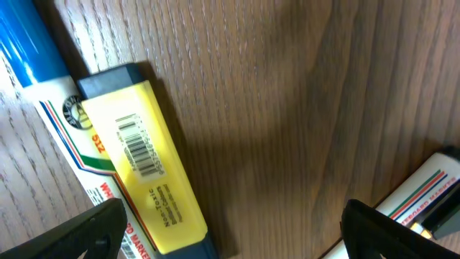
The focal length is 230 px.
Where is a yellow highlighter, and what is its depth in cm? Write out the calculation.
Location: (120, 104)
Edges: (121, 179), (178, 157)
Apparent size = √((178 − 121)² + (179 − 157)²) = 61 px
Real size ≈ 2.4 cm
Distance from the camera = focal length × real size ÷ apparent size = 230 × 2.4 ÷ 61 = 9.0 cm
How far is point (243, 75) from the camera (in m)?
0.104
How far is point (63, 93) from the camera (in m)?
0.084
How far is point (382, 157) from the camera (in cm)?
13.0
